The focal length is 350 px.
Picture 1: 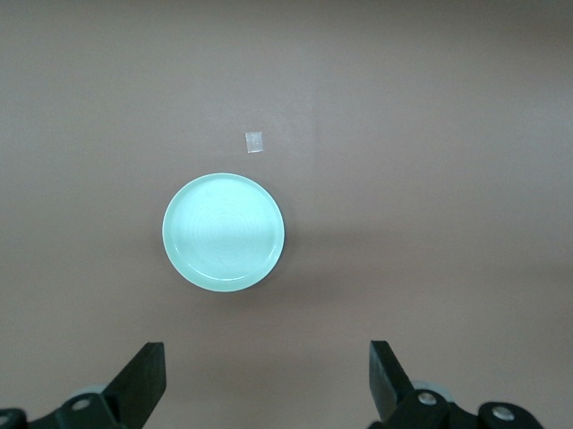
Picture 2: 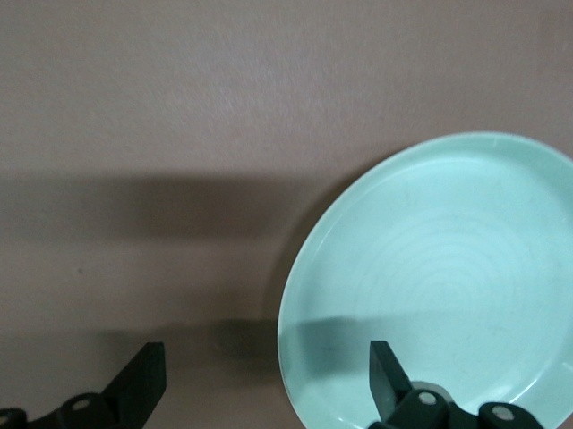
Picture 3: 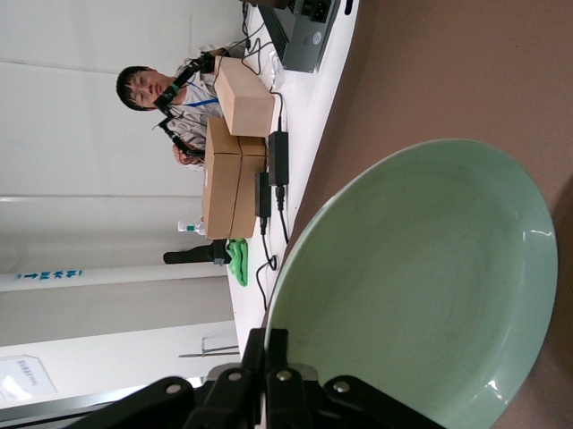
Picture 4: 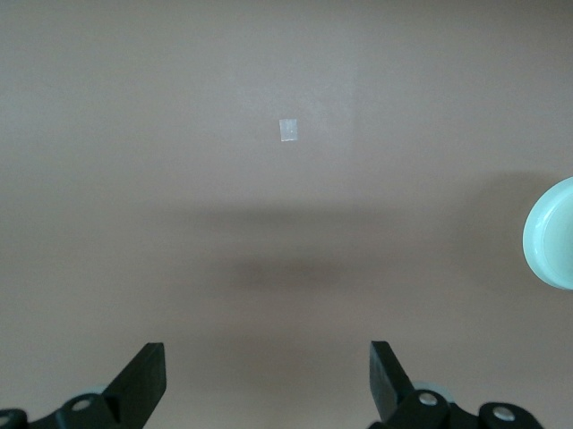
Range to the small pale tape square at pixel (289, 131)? about 49.3cm
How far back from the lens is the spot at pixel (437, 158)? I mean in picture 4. about 49.7cm
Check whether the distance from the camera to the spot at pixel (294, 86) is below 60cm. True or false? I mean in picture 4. true
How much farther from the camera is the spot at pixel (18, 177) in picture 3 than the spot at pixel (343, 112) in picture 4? 154.2cm
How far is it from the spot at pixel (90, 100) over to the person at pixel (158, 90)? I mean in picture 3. about 58.3cm
